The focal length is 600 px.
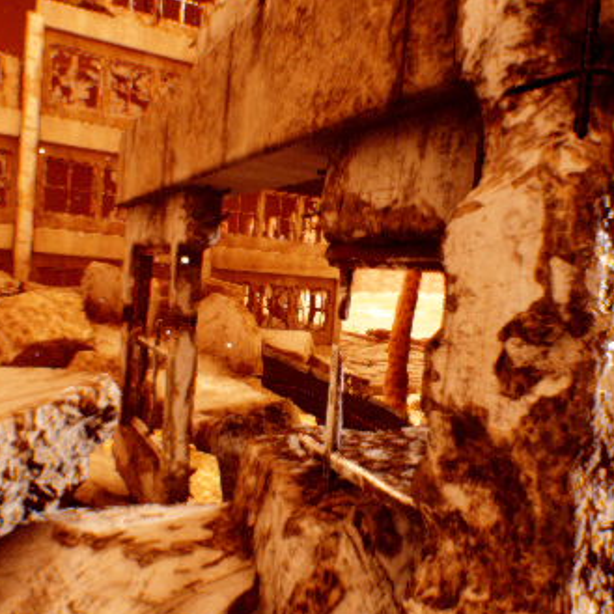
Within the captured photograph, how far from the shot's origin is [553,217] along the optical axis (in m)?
1.08

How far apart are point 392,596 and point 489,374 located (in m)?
1.16

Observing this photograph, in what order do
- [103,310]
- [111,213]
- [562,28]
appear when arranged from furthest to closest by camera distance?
[111,213]
[103,310]
[562,28]

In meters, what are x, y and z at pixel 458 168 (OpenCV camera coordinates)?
(0.41, -0.37, 1.58)

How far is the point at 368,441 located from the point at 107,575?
1.30 meters

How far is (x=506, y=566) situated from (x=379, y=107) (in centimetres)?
126

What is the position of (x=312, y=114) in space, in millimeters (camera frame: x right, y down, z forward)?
(25, -687, 2141)

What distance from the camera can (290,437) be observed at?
2896 millimetres

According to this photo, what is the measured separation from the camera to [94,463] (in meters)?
6.13

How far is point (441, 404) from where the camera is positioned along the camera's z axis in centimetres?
133

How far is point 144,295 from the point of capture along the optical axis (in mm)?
5438

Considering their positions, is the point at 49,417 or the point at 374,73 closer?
the point at 374,73

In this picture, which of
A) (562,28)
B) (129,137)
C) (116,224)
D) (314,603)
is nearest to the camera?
(562,28)

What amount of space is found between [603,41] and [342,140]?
1107mm

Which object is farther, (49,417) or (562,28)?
(49,417)

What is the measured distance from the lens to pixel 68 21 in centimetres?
1649

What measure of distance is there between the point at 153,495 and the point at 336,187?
10.2ft

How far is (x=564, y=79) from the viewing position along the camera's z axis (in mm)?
1122

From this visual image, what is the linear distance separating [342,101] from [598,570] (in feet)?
4.94

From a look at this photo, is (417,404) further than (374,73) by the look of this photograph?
Yes

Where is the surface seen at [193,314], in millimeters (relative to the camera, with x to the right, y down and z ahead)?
(-773, 52, 4152)

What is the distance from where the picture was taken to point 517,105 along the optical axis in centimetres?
123

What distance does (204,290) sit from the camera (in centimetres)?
1508
